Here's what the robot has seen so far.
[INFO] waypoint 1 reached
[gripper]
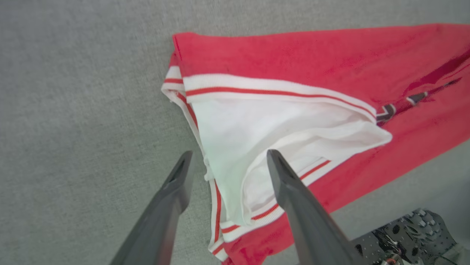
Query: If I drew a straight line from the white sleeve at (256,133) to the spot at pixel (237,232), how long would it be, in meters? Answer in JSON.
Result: {"result_m": 0.094}
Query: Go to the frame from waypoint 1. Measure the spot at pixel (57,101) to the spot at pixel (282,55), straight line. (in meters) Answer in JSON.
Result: {"result_m": 0.188}
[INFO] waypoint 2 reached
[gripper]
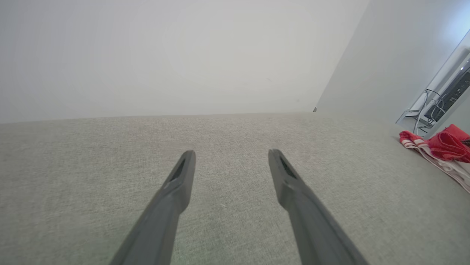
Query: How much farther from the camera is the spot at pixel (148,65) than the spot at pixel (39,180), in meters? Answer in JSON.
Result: {"result_m": 0.198}
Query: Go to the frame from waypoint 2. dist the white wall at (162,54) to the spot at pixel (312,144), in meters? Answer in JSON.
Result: {"result_m": 0.321}
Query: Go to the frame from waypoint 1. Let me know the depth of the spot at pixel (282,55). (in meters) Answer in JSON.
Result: {"result_m": 0.158}
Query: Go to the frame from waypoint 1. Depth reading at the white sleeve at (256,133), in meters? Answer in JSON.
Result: {"result_m": 0.154}
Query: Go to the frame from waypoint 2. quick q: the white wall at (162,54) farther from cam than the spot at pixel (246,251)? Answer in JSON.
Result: {"result": true}
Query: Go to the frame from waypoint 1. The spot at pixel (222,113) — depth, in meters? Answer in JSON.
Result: {"result_m": 0.147}
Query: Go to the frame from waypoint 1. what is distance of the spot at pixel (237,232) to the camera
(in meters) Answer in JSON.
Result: {"result_m": 0.169}
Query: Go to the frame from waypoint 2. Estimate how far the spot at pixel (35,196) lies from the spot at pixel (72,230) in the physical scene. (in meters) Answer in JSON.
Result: {"result_m": 0.051}
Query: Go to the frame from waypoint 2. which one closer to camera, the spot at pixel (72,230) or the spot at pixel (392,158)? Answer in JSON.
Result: {"result": "spot at pixel (72,230)"}
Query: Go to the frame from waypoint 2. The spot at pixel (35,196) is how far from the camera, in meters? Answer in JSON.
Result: {"result_m": 0.144}
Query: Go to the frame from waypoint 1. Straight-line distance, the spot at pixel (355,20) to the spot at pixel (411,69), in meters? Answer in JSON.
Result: {"result_m": 0.088}
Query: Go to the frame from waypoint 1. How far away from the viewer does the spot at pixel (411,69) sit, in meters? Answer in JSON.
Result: {"result_m": 0.198}
